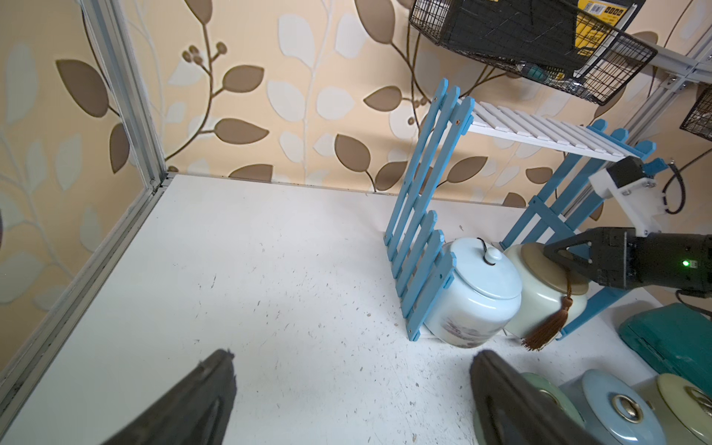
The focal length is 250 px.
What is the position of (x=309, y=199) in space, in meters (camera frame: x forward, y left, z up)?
(0.571, 0.105, 0.047)

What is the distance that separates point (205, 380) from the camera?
79mm

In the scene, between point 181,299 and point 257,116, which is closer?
point 181,299

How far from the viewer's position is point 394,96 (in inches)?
21.27

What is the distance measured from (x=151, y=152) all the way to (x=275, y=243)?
1.050ft

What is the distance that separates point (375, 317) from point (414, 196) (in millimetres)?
189

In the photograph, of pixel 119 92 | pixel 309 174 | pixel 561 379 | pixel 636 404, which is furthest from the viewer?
pixel 309 174

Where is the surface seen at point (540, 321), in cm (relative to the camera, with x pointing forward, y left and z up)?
(36.5, -27.3, -13.8)

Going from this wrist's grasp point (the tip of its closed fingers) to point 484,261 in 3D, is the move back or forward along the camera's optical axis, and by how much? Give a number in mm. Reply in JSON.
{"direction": "forward", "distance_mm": 232}

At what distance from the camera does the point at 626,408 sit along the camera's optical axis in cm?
27.3

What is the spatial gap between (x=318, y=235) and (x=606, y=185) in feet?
1.470

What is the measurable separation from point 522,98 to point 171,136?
800 millimetres

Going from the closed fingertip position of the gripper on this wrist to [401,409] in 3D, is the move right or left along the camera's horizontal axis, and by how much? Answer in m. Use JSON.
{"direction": "right", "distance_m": 0.058}

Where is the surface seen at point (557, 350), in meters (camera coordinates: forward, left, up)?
(0.424, -0.346, -0.207)

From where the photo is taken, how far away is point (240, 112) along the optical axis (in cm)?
50.8

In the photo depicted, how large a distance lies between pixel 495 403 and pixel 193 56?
0.592m

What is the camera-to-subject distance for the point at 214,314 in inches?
13.40

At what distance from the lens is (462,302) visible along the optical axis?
0.306m

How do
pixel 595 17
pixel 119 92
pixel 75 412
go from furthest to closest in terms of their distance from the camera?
pixel 119 92 → pixel 595 17 → pixel 75 412

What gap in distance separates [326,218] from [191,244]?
24.7cm

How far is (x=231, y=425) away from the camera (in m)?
0.263

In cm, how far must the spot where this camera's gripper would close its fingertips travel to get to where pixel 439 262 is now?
24.0

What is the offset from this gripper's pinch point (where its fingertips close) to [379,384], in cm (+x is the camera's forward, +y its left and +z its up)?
(22.8, -3.1, -14.9)

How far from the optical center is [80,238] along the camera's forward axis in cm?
37.7

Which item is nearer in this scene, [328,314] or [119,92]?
[328,314]

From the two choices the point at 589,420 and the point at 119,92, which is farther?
the point at 119,92

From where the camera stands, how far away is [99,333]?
0.296 meters
